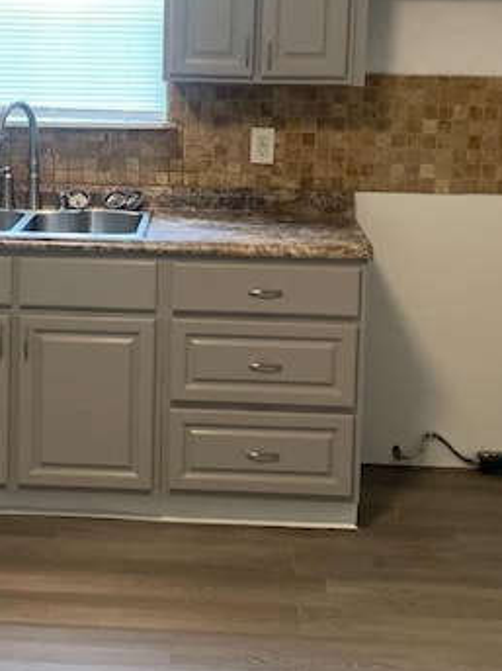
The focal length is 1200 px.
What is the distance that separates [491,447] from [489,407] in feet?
0.46

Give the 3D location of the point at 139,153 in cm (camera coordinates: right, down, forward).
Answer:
(-38, -63, 409)

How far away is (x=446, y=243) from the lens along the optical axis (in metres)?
4.19

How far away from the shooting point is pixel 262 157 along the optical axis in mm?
4106

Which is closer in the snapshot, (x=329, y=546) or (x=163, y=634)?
(x=163, y=634)

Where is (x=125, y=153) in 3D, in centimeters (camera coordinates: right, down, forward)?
(-43, -63, 409)

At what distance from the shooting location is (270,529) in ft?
12.4

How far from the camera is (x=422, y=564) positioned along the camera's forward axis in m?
3.60

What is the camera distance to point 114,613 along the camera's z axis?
3201mm

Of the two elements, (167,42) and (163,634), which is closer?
(163,634)

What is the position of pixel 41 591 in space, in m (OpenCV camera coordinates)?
(-0.57, 0.69, 3.30)

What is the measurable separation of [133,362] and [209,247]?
0.42m

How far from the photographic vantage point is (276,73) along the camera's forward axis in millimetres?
3777

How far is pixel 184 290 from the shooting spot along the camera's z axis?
3583mm

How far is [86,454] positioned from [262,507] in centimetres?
57

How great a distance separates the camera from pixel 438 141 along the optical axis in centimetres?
412

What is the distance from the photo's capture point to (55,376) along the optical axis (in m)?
3.63

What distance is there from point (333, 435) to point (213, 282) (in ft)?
1.93

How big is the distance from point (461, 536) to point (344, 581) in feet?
1.69

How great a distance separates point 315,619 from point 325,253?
102cm

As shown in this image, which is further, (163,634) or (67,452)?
(67,452)
